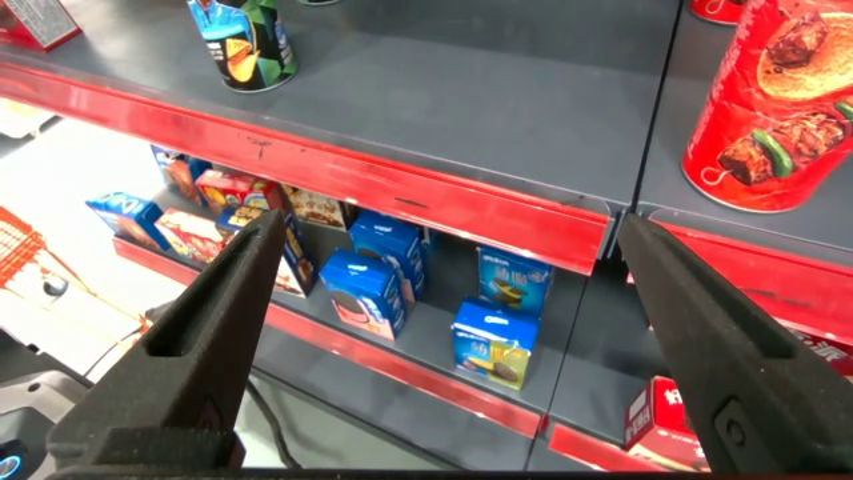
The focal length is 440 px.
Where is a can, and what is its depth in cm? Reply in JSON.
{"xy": [237, 24], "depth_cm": 32.7}
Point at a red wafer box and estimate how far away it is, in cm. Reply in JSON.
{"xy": [36, 22], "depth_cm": 44.5}
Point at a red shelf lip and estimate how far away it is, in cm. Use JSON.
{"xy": [496, 215], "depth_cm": 28.5}
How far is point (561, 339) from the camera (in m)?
0.64
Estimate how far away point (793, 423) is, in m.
0.07
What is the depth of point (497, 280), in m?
0.61
